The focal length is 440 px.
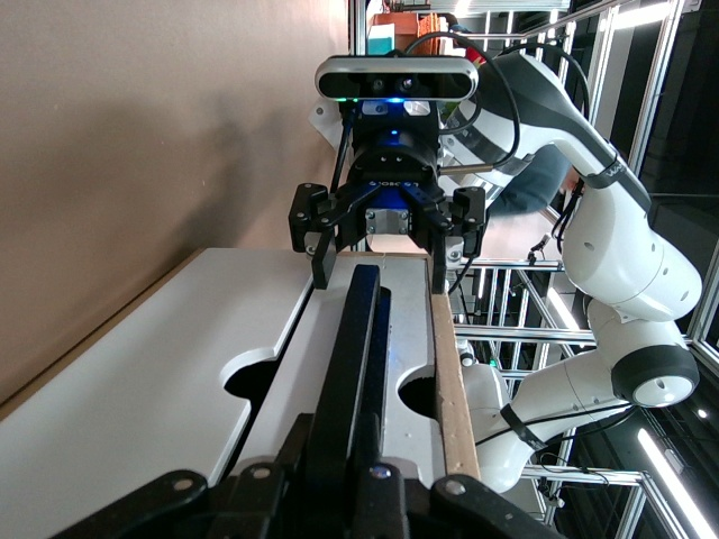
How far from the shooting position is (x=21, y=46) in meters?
0.199

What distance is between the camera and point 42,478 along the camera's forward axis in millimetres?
161

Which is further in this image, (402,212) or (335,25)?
(335,25)

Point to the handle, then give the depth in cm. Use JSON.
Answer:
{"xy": [349, 371], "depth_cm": 16.2}

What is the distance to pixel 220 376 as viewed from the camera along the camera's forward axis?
21.4 cm

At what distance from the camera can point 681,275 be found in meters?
0.527

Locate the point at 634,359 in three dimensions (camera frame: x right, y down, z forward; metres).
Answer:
(0.354, 0.112, 0.564)

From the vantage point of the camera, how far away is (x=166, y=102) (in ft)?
1.048

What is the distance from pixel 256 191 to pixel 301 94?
0.288m

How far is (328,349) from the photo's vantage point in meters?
0.229

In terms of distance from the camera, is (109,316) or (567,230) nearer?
(109,316)

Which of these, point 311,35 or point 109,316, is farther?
point 311,35

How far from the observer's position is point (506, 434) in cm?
73.6

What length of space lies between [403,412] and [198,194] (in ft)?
0.911

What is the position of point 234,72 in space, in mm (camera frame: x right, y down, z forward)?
(-131, -206, 441)

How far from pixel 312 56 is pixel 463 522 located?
33.70 inches

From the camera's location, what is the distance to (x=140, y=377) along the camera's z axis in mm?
213

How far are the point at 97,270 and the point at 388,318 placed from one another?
0.564 ft
